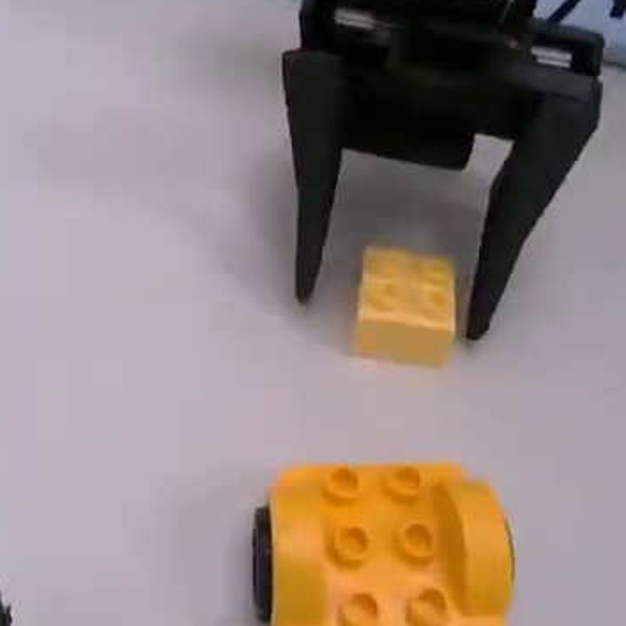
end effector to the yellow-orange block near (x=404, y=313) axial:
13.3cm
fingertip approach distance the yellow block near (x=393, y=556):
5.5cm
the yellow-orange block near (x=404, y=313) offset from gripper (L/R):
Right by 2.2cm
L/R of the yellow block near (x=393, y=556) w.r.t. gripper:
Right
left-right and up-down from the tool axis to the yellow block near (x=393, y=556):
Right by 1.3cm; down by 4.7cm
